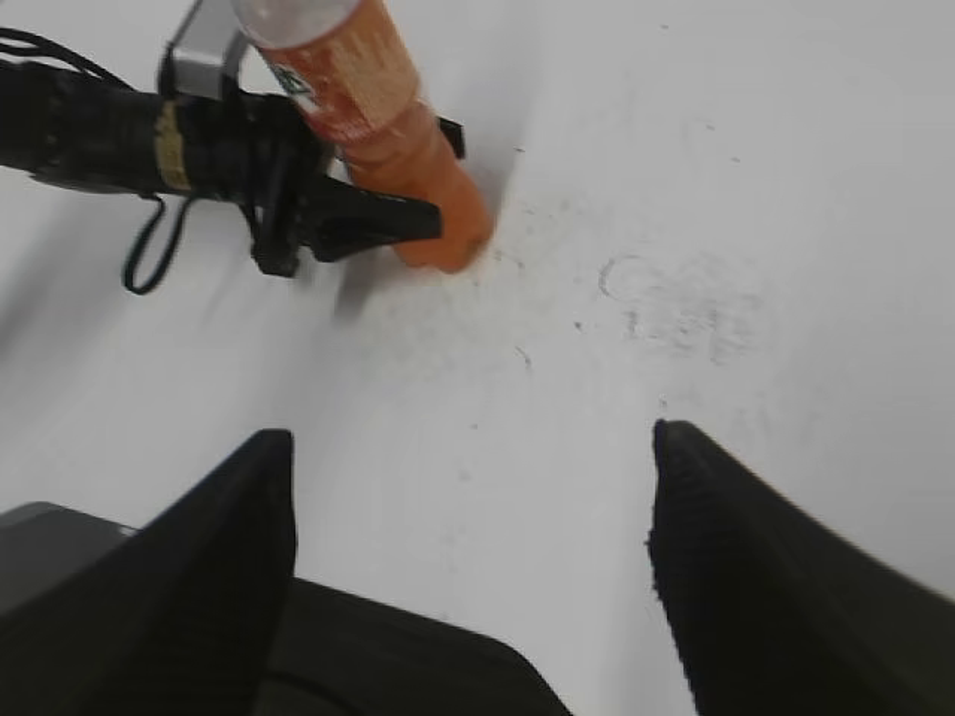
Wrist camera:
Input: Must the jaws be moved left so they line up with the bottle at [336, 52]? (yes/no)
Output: Yes
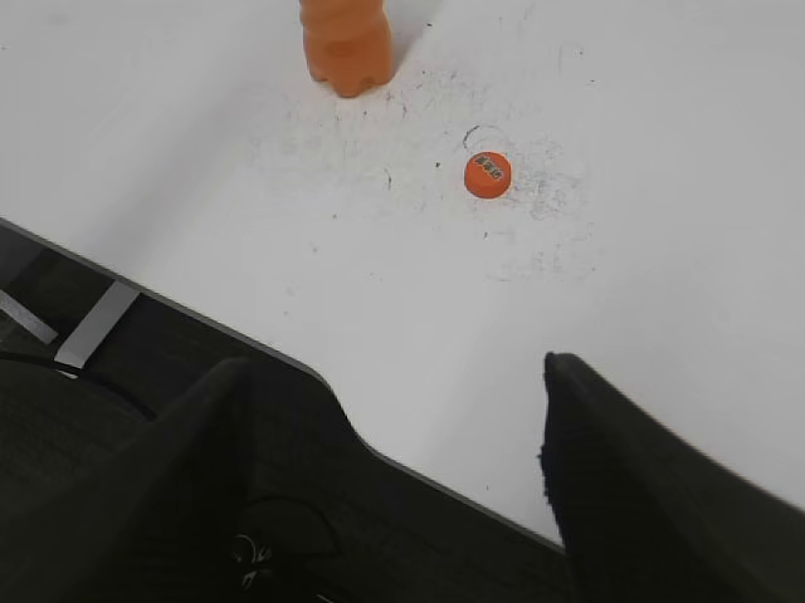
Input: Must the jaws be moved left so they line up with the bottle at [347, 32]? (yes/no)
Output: Yes
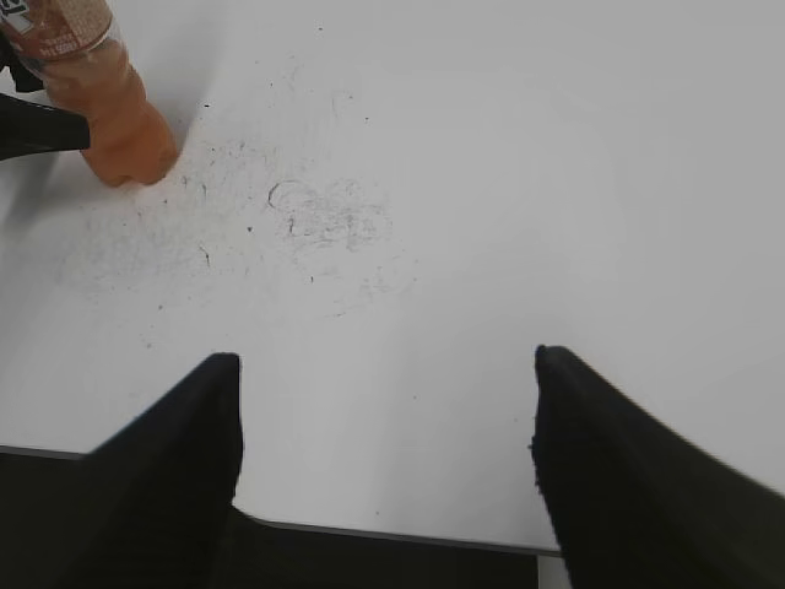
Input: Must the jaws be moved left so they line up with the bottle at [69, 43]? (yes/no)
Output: Yes
